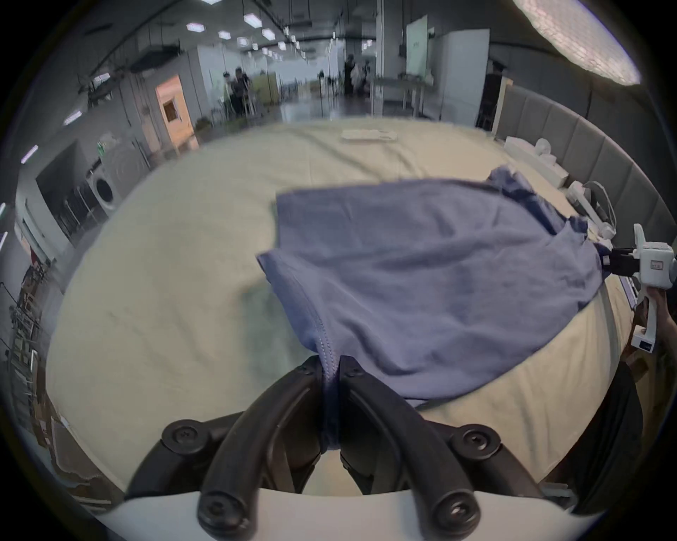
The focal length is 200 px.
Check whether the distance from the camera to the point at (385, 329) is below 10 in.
yes
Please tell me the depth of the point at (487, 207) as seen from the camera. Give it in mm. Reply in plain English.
The z-distance from the camera to the point at (487, 207) is 266 mm.
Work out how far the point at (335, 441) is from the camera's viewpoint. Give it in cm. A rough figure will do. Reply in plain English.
The point at (335, 441) appears at a camera distance of 8 cm.
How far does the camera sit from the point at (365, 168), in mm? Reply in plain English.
The camera sees the point at (365, 168) at a depth of 362 mm.
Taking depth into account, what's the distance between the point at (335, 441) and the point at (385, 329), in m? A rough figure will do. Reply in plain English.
Taking depth into account, the point at (335, 441) and the point at (385, 329) are 0.09 m apart.
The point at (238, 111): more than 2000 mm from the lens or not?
yes
